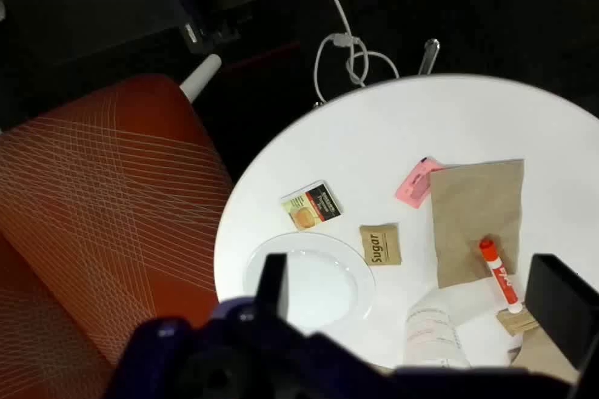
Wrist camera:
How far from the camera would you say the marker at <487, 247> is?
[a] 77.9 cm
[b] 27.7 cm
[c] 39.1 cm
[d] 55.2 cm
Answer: d
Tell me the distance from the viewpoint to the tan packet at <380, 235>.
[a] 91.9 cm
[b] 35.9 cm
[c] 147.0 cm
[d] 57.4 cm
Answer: d
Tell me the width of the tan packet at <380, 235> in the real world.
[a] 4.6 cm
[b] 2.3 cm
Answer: a
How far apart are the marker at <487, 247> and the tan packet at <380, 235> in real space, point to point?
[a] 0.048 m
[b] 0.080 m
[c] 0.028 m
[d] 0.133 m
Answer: d
